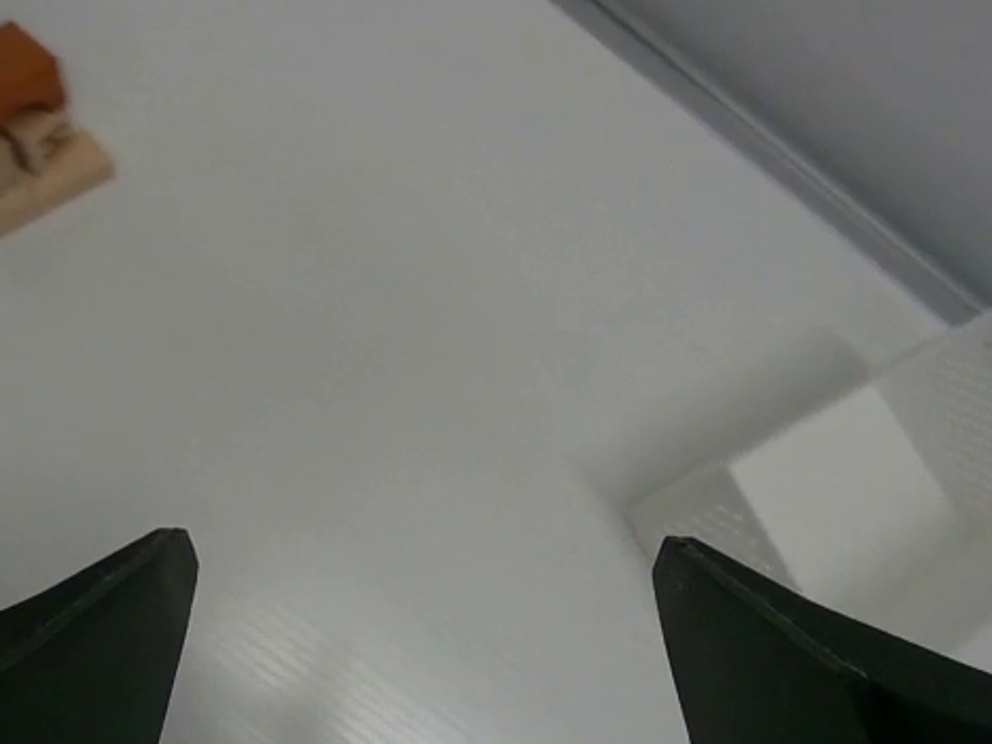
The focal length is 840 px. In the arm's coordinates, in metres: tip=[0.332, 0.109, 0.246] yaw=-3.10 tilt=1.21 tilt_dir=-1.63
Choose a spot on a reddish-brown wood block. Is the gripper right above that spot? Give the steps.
Reddish-brown wood block: pixel (5, 73)
Where the gripper would land: (284, 673)
Offset right in the image ≈ -0.140 m
Offset up in the image ≈ 0.244 m
Image right, in the arm's axes = (cos(yaw), sin(yaw)) = (cos(-3.10), sin(-3.10)) = (-0.999, -0.042)
Image up, in the arm's axes = (-sin(yaw), cos(yaw)) = (0.042, -0.999)
Move = offset right · image right + offset up · image up = -0.140 · (-0.999, -0.042) + 0.244 · (0.042, -0.999) = (0.150, -0.238) m
Goal = tip + move = (0.332, 0.109) + (0.150, -0.238) = (0.482, -0.129) m
Distance to move = √(0.150² + (-0.238)²) = 0.281 m
Lined up (within 0.02 m)? 0.281 ≥ 0.02, so no
